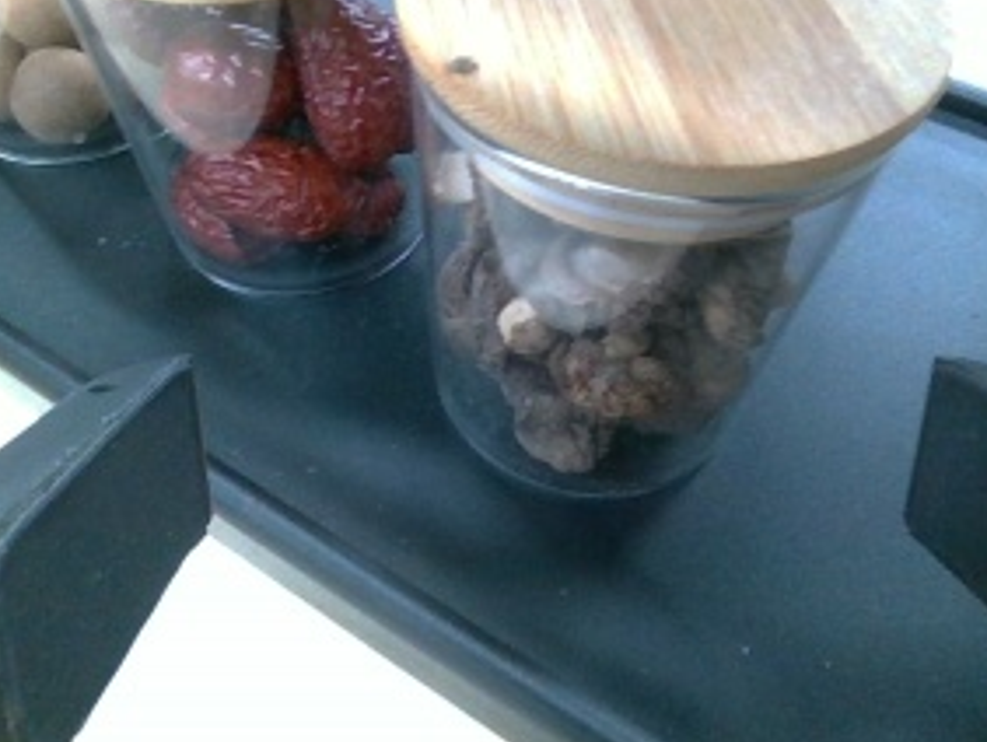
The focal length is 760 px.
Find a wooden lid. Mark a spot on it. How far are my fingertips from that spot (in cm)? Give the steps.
Where the fingertips would meet: at (549, 379), depth ≈ 11.2 cm
Wooden lid: at (687, 54), depth ≈ 8.5 cm
Ahead = object depth − fingertip depth = 8.5 − 11.2 = -2.7 cm
Right of the fingertips ≈ 1.3 cm
Down from the fingertips ≈ -3.8 cm
Distance = √(ahead² + right² + down²) = √((-2.7)² + 1.3² + (-3.8)²) = 4.8 cm
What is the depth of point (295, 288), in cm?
17.1
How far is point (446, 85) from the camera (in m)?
0.08
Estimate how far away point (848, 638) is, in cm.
13.1
